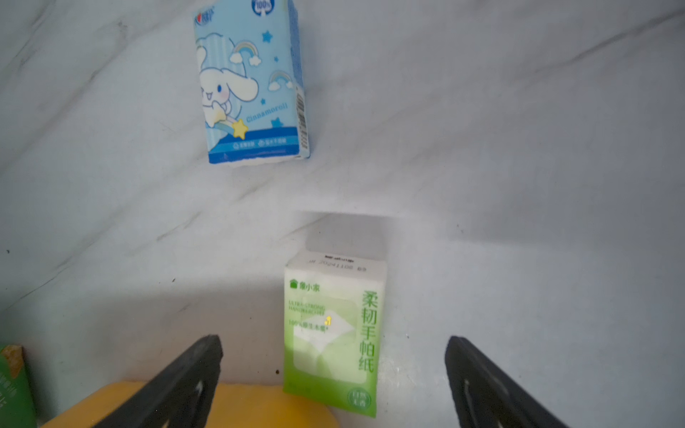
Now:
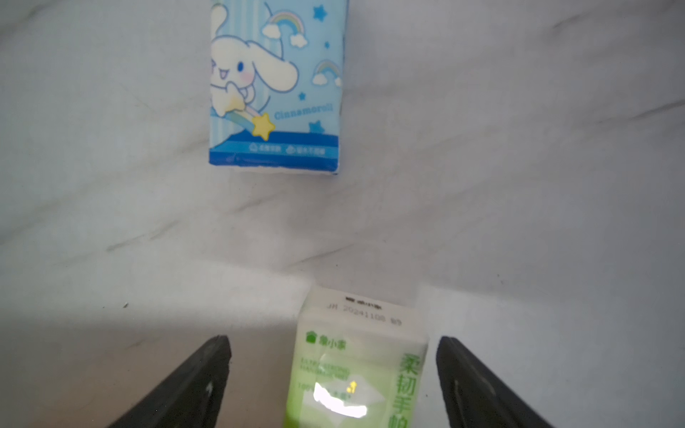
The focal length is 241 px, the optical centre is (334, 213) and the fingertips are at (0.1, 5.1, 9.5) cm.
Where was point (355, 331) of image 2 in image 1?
[327, 277]
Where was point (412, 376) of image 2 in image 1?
[373, 309]
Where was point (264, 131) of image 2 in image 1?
[241, 132]
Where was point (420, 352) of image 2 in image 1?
[379, 290]
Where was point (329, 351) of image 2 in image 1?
[307, 294]
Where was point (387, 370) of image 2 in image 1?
[353, 305]
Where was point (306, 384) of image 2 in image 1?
[294, 320]
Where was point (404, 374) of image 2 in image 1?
[366, 307]
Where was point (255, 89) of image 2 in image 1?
[231, 102]
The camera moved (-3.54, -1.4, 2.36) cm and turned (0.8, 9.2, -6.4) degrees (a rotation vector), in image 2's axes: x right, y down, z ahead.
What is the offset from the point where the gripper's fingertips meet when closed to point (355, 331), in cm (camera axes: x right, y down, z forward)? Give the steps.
Match in image 1: (327, 277)
Lens distortion: small
Without the rotation = (327, 277) rotated by (-0.8, -9.2, 6.4) degrees = (280, 279)
Disparity in x = 280 - 355 = -75 px
Pixels from centre = 280 - 334 = -54 px
Depth = (focal length * move right - pixels from centre * move ahead) / disparity = (241 * (-3.54) - (-54) * 2.36) / (-75) = (-853.14 - (-127.44)) / (-75) = -725.7 / (-75) = 9.7 cm
Right of the camera: about 0.9 cm
Down from the camera: about 4.4 cm
From the fingertips = (right, down, depth) - fingertips = (0.9, 4.4, 9.7) - (0.1, 5.1, 9.5) = (0.8, -0.7, 0.2) cm
If I closed now, would that point be between the fingertips? yes
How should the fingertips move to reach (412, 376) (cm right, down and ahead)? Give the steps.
Match in image 1: (373, 309)
Lens distortion: small
Without the rotation = (373, 309) rotated by (-0.8, -9.2, 6.4) degrees = (323, 314)
Disparity in x = 323 - 412 = -89 px
Pixels from centre = 323 - 334 = -11 px
Depth = (focal length * move right - pixels from centre * move ahead) / disparity = (241 * (-3.54) - (-11) * 2.36) / (-89) = (-853.14 - (-25.96)) / (-89) = -827.18 / (-89) = 9.3 cm
Right of the camera: about 3.0 cm
Down from the camera: about 5.9 cm
From the fingertips = (right, down, depth) - fingertips = (3.0, 5.9, 9.3) - (0.1, 5.1, 9.5) = (2.9, 0.8, -0.2) cm
If I closed now, would that point be between the fingertips? maybe
